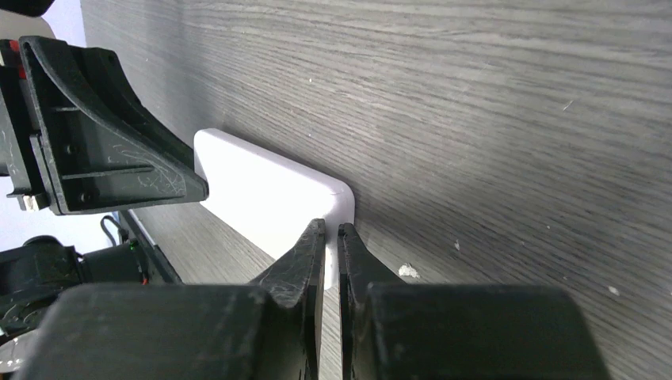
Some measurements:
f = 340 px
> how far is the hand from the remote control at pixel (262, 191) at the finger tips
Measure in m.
0.052
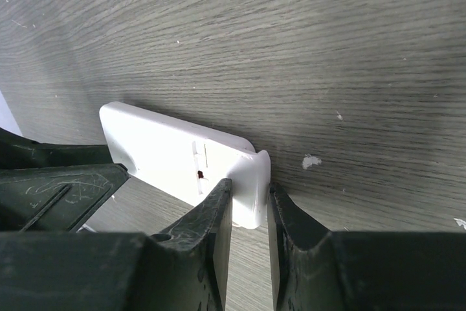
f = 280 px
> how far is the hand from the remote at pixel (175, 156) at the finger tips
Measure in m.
0.054
